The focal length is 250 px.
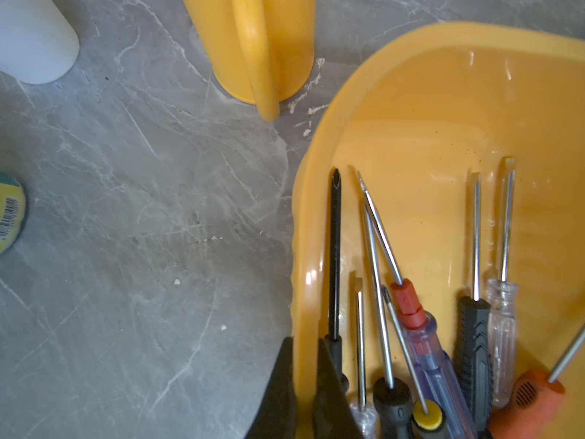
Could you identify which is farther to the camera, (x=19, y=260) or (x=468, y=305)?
(x=19, y=260)

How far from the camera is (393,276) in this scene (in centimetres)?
14.5

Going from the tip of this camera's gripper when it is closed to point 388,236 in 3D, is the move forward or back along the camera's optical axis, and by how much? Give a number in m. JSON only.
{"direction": "forward", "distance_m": 0.054}

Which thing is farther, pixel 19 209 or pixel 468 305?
pixel 19 209

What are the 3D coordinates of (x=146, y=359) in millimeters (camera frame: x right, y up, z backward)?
(-105, -94, -182)

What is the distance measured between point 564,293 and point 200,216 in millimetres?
240

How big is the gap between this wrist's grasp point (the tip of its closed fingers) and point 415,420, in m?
0.094

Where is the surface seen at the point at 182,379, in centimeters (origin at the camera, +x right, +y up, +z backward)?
(-7.8, -10.7, -17.9)

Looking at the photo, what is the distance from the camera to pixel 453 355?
153 millimetres

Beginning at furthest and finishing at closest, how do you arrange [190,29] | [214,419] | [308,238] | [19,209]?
[190,29] → [19,209] → [214,419] → [308,238]

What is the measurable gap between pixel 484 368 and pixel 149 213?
250 millimetres

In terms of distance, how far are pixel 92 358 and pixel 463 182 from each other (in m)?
0.281

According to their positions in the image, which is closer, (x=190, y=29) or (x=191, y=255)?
(x=191, y=255)

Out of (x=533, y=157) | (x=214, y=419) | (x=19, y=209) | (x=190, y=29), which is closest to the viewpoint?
(x=533, y=157)

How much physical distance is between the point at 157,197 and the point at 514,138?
251 millimetres

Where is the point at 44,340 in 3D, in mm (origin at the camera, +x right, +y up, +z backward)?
(-182, -83, -187)

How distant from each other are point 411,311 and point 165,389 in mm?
175

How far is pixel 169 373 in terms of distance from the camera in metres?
0.180

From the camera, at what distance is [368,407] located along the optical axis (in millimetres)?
143

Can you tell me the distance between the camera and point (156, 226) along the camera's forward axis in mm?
198

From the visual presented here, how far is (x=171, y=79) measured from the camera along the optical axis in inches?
8.64

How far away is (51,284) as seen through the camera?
0.633ft

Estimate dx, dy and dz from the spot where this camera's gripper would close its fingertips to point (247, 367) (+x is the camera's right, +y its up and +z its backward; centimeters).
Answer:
(-3.5, -5.1, -8.3)

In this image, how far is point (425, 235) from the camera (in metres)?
0.154

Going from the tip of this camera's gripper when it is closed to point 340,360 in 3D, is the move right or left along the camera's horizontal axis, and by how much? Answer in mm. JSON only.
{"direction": "right", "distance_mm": 24}

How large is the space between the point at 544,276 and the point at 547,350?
0.131 ft

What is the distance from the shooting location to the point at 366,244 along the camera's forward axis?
0.482 feet
